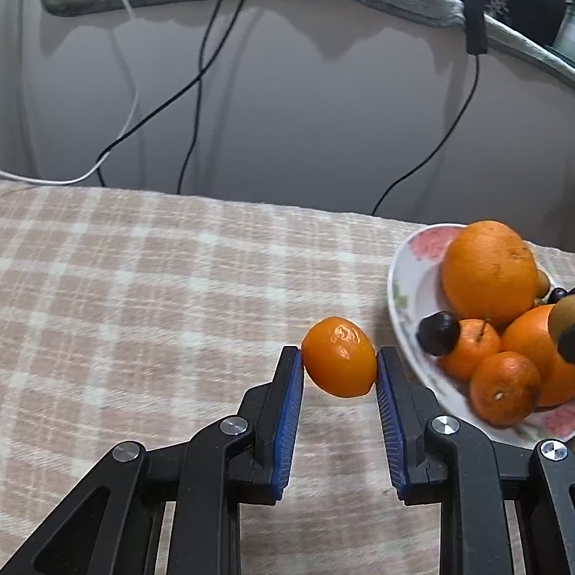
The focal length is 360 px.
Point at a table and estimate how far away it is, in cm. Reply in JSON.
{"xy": [84, 297], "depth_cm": 17.0}
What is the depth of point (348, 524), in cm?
13.9
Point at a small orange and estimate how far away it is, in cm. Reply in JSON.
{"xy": [339, 356], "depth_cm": 11.1}
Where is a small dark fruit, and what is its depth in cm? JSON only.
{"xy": [438, 332], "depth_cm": 18.6}
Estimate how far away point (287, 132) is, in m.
0.384
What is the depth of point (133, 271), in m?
0.194
